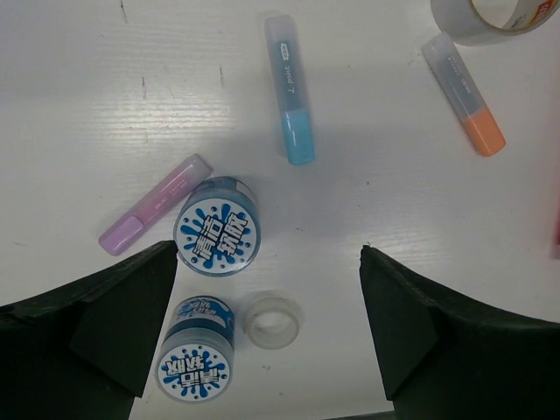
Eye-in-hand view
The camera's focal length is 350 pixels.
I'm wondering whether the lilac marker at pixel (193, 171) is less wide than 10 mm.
no
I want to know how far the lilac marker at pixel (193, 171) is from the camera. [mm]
approximately 299 mm
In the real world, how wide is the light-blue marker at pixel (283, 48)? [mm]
approximately 24 mm
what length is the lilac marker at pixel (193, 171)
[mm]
approximately 116 mm
